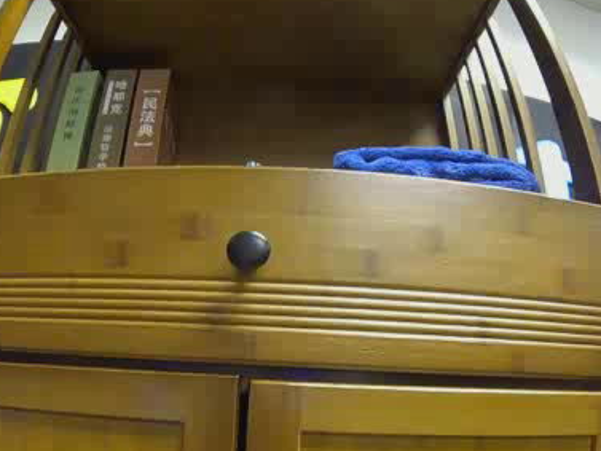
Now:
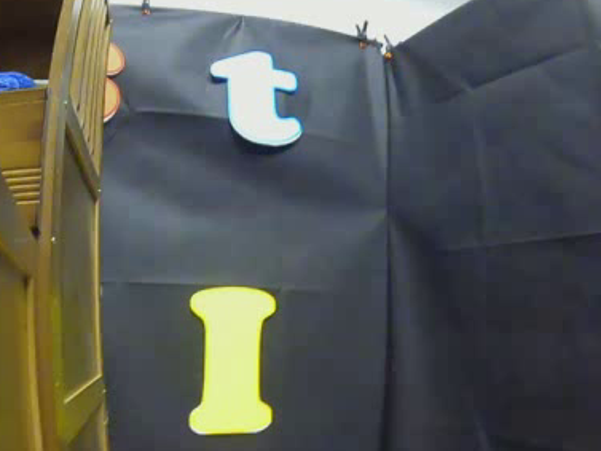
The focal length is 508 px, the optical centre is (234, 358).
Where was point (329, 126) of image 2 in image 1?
out of view
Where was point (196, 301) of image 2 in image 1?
hidden
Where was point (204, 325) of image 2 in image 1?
hidden
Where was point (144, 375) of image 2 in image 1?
hidden
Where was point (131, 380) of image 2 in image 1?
out of view
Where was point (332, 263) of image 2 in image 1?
out of view
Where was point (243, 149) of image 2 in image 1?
hidden
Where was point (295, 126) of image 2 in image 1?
hidden
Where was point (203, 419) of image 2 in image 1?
out of view
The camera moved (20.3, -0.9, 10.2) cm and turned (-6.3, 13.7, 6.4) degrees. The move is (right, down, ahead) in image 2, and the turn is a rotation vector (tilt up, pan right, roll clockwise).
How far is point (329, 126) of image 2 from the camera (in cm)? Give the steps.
Match in image 1: out of view, so can't triangulate
Depth by eye ~ 105.8 cm
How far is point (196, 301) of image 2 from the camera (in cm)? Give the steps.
Match in image 1: hidden, so can't triangulate
Depth by eye ~ 90.1 cm
